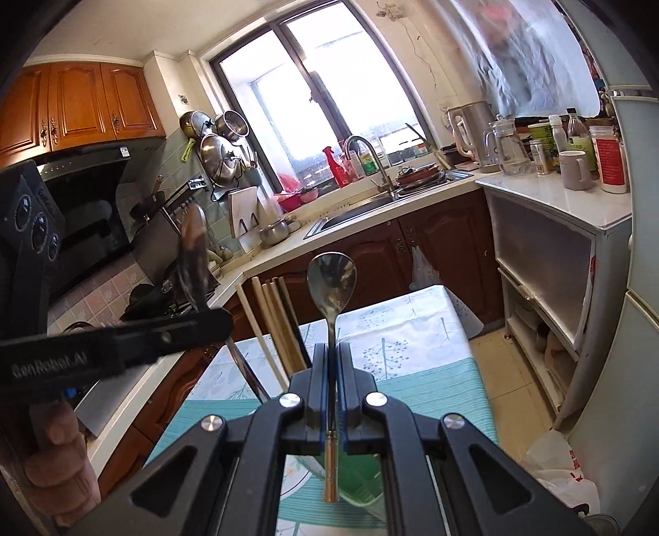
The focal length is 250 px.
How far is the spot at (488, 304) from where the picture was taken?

99.6 centimeters.

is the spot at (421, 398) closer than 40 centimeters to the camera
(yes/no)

Yes.

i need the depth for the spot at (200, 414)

46.1 centimeters.

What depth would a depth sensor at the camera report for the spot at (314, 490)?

23.6 centimeters.

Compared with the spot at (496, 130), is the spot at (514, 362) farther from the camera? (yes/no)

Yes.

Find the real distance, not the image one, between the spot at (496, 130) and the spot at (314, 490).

102.8 centimeters.

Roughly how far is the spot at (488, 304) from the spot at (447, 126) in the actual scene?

99.1 centimeters.

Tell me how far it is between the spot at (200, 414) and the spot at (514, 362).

114.7 centimeters.

